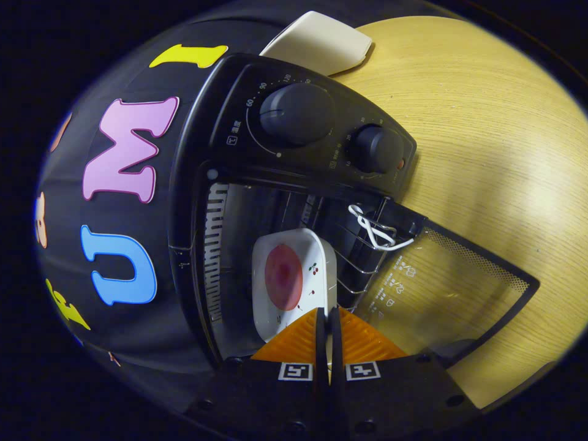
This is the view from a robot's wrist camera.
The segment joining the surface at x=460, y=269 and the black toaster oven at pixel x=307, y=160 has a length of 166 mm.
The distance separating the surface at x=161, y=237 and the surface at x=473, y=337 is roughly 771 mm.
Relative to the camera, the surface at x=259, y=159 sits at a depth of 99 mm.
